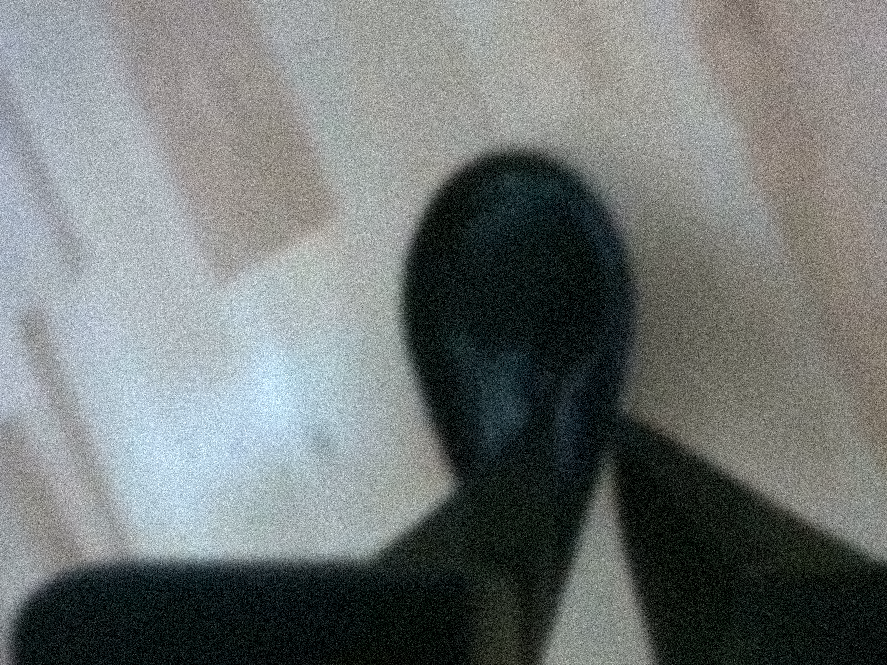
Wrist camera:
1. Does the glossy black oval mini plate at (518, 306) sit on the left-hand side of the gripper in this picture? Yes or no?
yes
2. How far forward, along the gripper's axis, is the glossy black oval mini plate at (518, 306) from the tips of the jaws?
around 2 cm
